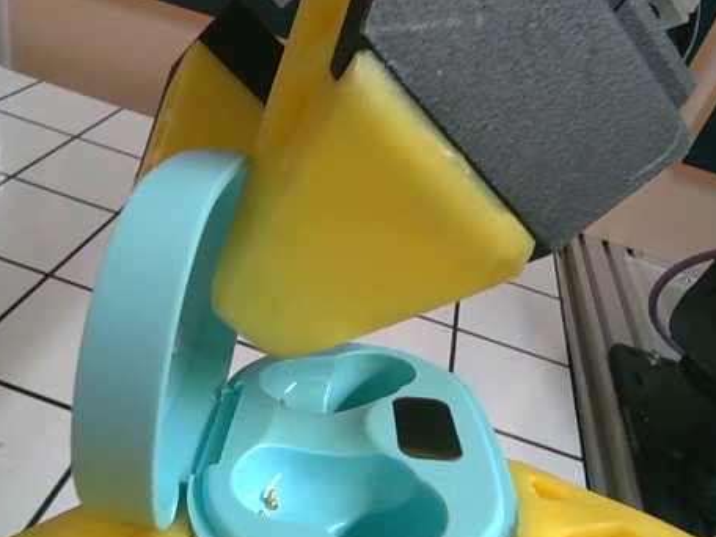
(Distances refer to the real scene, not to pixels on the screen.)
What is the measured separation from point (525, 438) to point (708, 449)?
0.123m

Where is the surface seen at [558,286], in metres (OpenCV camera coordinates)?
(0.196, 0.018, 0.619)

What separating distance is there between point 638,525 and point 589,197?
40 millimetres

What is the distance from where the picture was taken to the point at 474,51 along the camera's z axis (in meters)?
0.072

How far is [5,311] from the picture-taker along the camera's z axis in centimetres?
39.7

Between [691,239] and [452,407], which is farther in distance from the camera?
[691,239]

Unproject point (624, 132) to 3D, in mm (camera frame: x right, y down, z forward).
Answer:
(36, -18, 85)

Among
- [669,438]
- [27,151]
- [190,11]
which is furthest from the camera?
[190,11]

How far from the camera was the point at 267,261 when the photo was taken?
0.079m

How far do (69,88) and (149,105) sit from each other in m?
0.106

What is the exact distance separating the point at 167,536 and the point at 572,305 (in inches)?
22.80

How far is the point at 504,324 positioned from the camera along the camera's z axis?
1.779 feet

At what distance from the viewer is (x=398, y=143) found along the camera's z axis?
0.229 feet

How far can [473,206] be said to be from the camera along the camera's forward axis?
7.4 centimetres

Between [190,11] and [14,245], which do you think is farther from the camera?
[190,11]

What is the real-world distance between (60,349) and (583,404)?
0.377 metres

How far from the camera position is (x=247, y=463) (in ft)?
0.230

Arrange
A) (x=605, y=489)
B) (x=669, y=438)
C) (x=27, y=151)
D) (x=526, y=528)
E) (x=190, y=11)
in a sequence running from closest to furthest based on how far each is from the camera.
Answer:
(x=526, y=528) → (x=605, y=489) → (x=669, y=438) → (x=27, y=151) → (x=190, y=11)

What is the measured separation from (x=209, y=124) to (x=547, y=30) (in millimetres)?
89

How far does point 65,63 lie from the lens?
2.398 feet

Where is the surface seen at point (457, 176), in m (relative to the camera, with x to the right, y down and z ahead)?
(0.012, -0.011, 0.073)

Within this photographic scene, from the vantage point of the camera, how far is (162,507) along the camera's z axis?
0.212ft

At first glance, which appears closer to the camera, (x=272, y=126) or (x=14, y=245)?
(x=272, y=126)
